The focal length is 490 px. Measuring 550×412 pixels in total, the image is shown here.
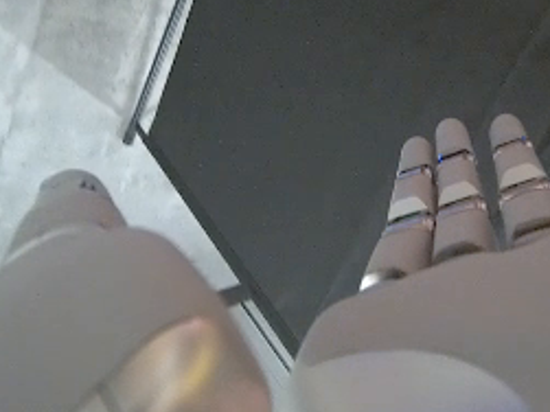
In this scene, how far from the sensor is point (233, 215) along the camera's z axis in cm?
100.0

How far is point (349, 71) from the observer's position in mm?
757

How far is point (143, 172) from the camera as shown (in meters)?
1.420

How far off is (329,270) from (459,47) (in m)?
0.396

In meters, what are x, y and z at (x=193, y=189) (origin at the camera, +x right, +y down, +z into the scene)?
(-0.158, -0.037, 1.093)

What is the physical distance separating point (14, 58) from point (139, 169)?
1.406 feet

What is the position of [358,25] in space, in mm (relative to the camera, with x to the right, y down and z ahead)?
(132, -263, 737)

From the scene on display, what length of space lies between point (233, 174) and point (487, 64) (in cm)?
55.0

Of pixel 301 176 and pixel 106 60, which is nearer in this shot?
pixel 301 176

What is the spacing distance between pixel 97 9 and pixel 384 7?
62.0cm

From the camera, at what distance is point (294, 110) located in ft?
2.815

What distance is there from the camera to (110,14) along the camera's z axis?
3.487 feet

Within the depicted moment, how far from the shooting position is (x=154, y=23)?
112.3cm

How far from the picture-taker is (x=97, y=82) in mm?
1157

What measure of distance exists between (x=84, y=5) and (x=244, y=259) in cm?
55.3

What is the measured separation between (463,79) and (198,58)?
621 mm

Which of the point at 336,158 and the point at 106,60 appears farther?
the point at 106,60

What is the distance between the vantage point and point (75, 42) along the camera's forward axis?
107.2cm

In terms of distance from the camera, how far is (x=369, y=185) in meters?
0.749

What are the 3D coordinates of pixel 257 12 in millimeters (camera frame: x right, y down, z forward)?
(-29, -337, 914)
